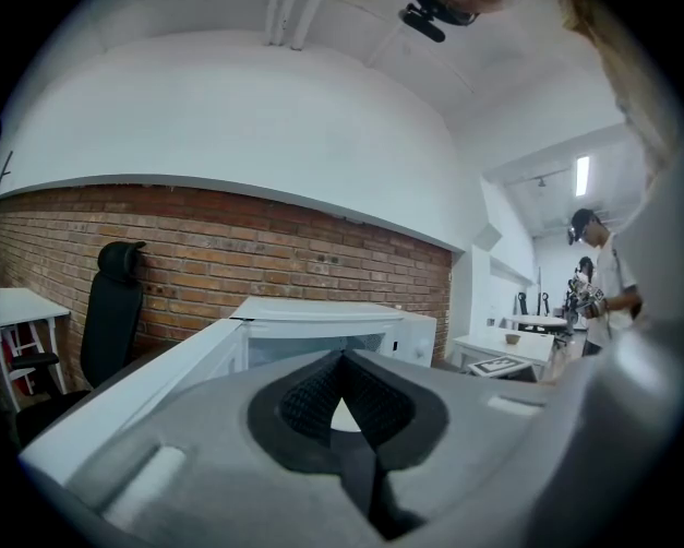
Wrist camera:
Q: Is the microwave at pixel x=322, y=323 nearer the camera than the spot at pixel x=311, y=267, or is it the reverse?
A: the microwave at pixel x=322, y=323
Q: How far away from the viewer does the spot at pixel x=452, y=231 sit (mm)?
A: approx. 1106 mm
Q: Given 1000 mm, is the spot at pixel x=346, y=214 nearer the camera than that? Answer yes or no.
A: yes
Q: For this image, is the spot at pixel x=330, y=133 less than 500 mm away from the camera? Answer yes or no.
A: no
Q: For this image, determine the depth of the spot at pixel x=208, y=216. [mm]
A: approx. 607 mm
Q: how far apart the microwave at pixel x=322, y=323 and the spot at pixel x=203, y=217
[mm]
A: approx. 748 mm
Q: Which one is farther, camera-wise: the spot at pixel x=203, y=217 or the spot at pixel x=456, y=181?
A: the spot at pixel x=456, y=181
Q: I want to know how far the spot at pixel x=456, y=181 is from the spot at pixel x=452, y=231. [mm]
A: approx. 588 mm
